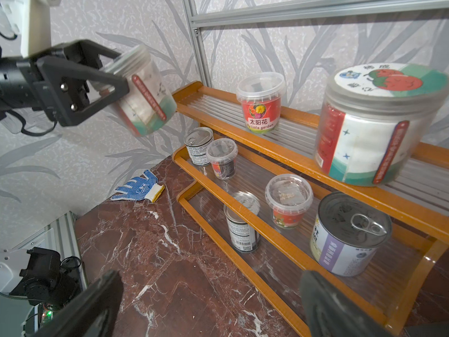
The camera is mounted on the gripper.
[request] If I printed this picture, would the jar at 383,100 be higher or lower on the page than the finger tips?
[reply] Higher
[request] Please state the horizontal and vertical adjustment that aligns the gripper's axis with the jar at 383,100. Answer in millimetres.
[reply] Right 131 mm and up 68 mm
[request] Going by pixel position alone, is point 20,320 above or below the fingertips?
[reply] Below
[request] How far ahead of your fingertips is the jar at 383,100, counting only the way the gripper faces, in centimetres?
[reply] About 9.0 cm
